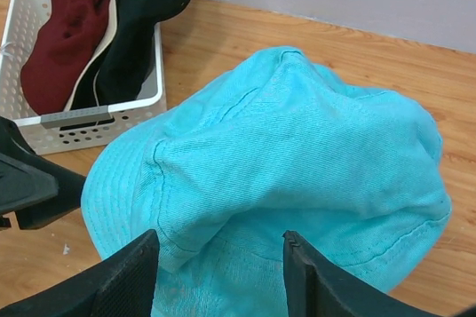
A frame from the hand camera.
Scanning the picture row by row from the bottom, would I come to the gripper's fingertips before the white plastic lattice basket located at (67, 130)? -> yes
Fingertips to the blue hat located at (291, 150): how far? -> 45 mm
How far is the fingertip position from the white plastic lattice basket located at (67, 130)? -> 395 mm
